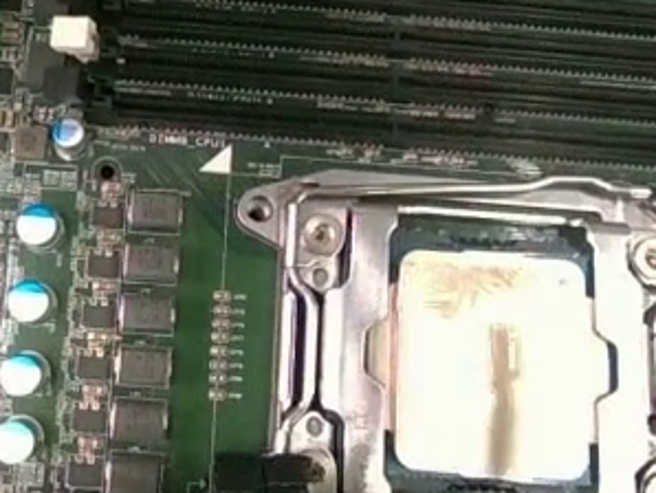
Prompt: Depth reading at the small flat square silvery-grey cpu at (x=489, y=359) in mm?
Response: approx. 180 millimetres

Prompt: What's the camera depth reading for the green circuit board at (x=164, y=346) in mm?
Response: approx. 175 millimetres

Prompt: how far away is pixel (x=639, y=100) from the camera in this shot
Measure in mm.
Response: approx. 199 millimetres

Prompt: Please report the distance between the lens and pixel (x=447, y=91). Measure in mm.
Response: approx. 192 millimetres

